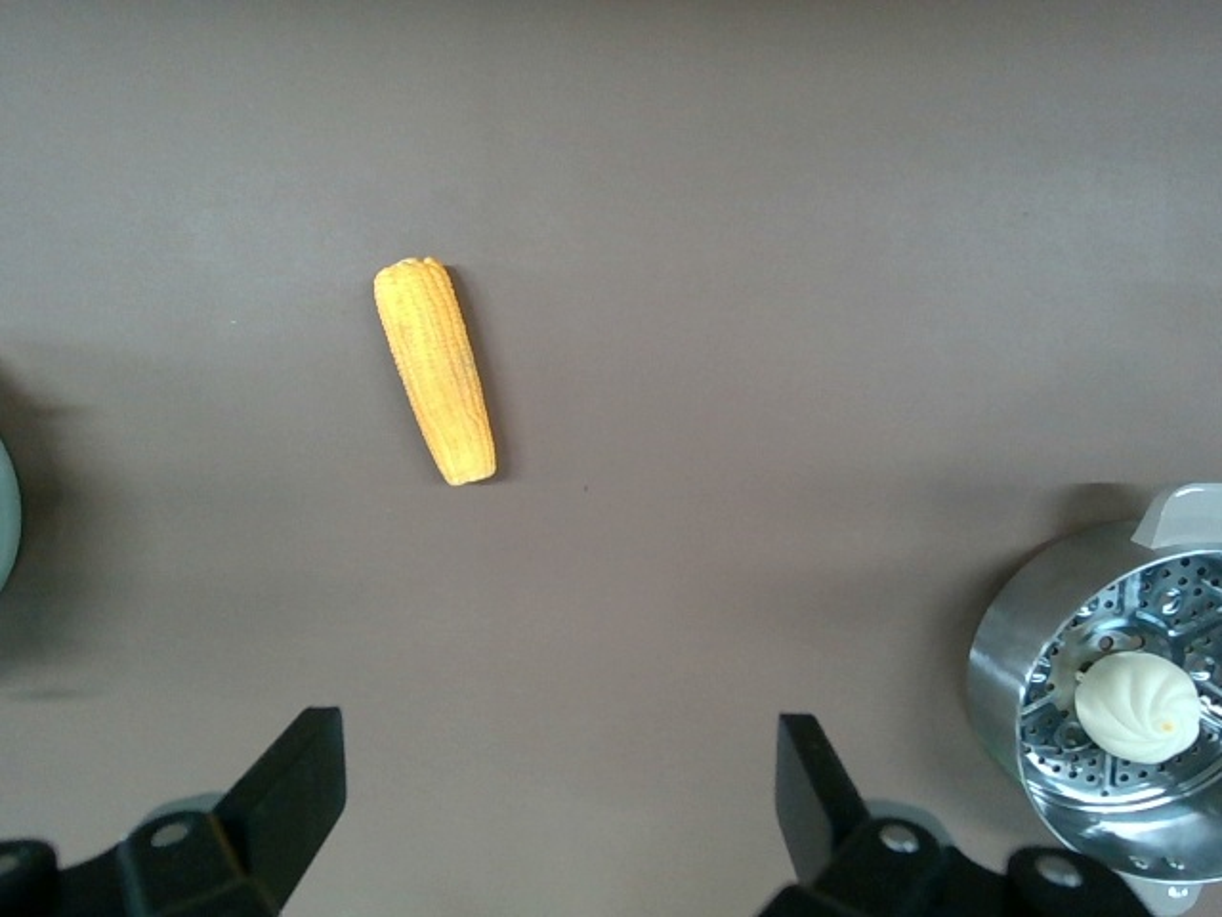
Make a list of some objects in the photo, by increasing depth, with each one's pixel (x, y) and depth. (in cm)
1. yellow corn cob: [417, 304]; 48.0 cm
2. light green bowl: [10, 505]; 53.2 cm
3. metal steamer pot: [1154, 583]; 54.0 cm

